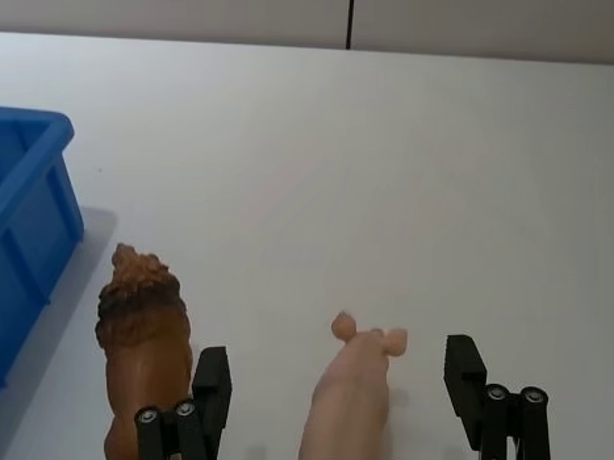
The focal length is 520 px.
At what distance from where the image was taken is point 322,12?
0.50 meters

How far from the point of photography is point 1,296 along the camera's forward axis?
0.740 feet

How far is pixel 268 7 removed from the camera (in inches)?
19.50

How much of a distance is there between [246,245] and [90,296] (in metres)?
0.09

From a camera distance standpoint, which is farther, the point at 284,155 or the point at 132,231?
the point at 284,155

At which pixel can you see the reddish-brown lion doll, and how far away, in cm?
(143, 343), 18.7 cm

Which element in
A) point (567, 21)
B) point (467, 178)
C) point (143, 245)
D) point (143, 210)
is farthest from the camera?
point (567, 21)

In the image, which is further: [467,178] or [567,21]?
[567,21]

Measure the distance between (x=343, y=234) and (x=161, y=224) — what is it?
112 mm

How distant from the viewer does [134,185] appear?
344mm

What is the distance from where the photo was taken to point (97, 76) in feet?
1.48

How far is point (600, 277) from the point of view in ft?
0.96

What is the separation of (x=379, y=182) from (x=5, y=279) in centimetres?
22.9

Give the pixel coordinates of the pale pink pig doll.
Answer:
(351, 396)

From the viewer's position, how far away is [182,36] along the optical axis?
517 mm

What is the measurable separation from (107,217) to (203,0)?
0.27m

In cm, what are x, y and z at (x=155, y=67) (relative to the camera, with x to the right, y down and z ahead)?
(-13.6, -14.6, 46.7)

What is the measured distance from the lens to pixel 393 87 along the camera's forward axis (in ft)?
1.49

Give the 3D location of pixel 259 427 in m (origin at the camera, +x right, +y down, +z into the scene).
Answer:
(-0.020, 0.085, 0.223)
